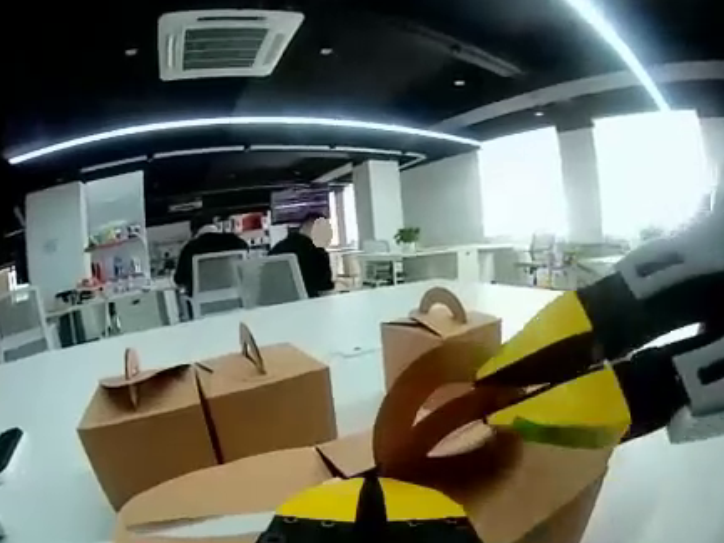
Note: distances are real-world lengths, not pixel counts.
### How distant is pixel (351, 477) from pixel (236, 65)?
about 2.97 metres

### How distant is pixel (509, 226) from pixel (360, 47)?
about 3.27 metres

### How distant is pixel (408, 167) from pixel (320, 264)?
about 4.65 metres

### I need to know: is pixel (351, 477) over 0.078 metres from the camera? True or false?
true

